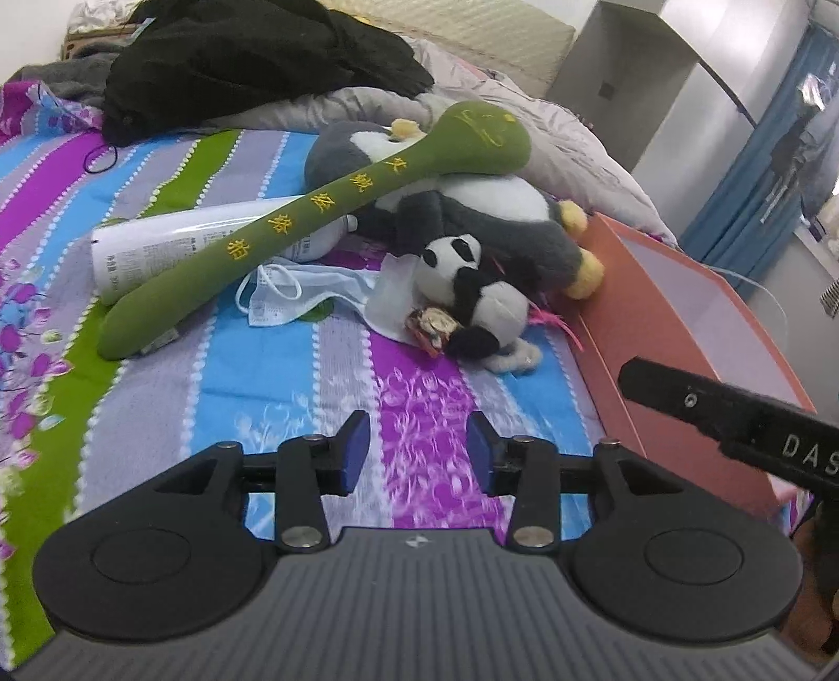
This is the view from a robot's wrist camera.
[request] Am I right that the small red snack packet near column 429, row 325 is wider than 6 centimeters? True or false?
[reply] false
[request] Compute the depth of the black garment near column 208, row 57 in camera coordinates. Round it.
[reply] The black garment near column 208, row 57 sits about 35 centimeters away.
